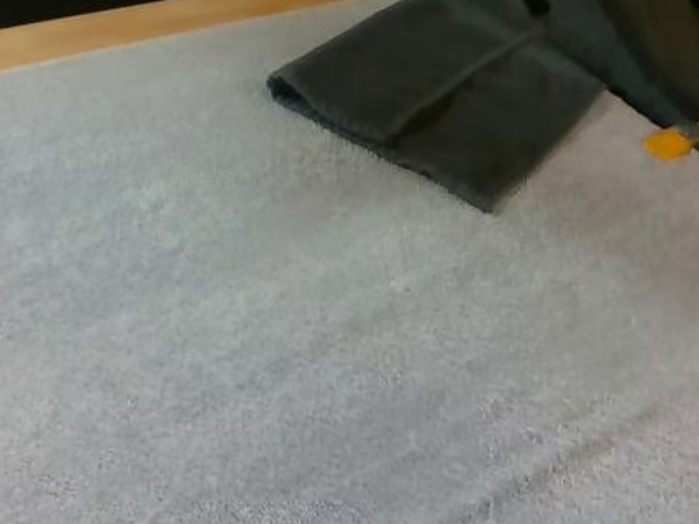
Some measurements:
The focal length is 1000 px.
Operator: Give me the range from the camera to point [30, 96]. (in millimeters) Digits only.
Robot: 608
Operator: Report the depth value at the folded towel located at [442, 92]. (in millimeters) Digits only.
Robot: 659
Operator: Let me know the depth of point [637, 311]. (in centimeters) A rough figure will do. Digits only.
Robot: 56
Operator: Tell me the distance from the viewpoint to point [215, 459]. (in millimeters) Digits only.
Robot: 449
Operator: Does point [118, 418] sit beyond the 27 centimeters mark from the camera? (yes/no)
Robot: yes
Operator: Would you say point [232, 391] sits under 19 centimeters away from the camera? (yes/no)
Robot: no
